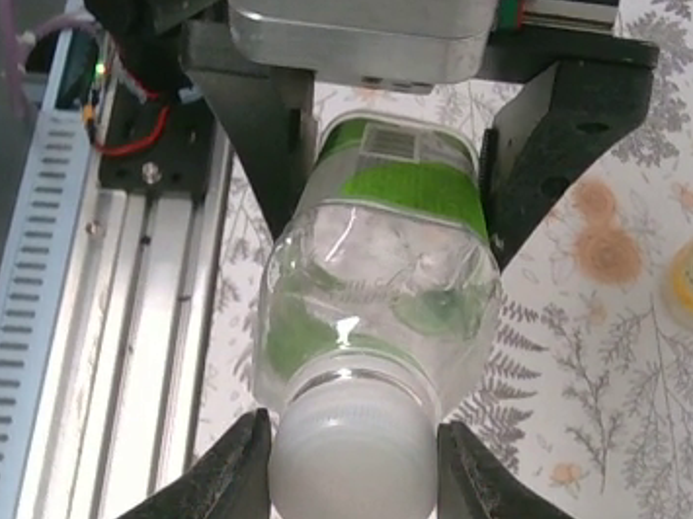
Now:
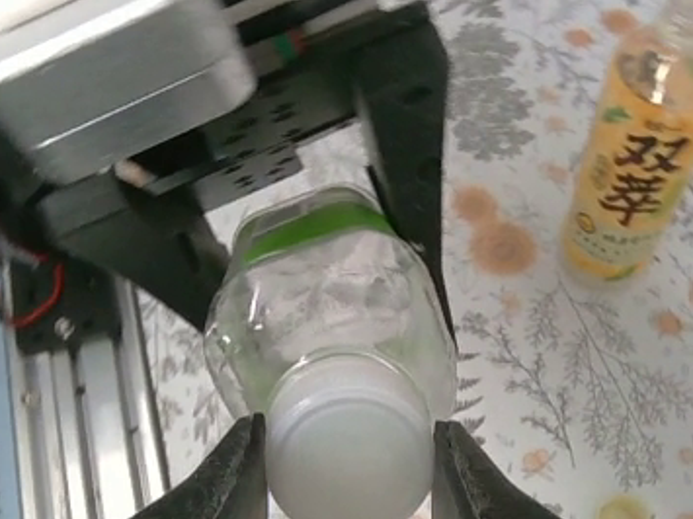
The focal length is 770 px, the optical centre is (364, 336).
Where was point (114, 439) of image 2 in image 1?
[163, 300]
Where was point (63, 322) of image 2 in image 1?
[151, 168]
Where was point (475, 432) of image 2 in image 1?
[514, 426]
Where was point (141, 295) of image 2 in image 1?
[236, 168]
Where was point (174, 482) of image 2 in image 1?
[209, 364]
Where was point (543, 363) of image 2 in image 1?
[607, 382]
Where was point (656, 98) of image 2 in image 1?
out of view
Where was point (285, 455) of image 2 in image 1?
moved
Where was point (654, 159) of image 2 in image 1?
out of view
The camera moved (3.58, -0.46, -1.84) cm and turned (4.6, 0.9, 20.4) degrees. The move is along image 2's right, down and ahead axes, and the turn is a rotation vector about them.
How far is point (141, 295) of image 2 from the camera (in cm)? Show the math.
In image 1: (236, 168)
Lens distortion: small
Without the rotation = (236, 168) rotated by (-4.6, -0.9, -20.4) degrees = (186, 287)
Disparity in x = 186 - 141 = 45 px
Pixels from centre = 186 - 364 = -178 px
Depth = (focal length × move right - pixels from centre × move ahead) / disparity = (770 × 3.58 - (-178) × (-1.84)) / 45 = (2756.6 - 327.52) / 45 = 2429.08 / 45 = 54.0 cm
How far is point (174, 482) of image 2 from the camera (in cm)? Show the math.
In image 1: (209, 364)
Lens distortion: small
Without the rotation = (209, 364) rotated by (-4.6, -0.9, -20.4) degrees = (226, 480)
Disparity in x = 226 - 174 = 52 px
Pixels from centre = 226 - 364 = -138 px
Depth = (focal length × move right - pixels from centre × move ahead) / disparity = (770 × 3.58 - (-138) × (-1.84)) / 52 = (2756.6 - 253.92) / 52 = 2502.68 / 52 = 48.1 cm
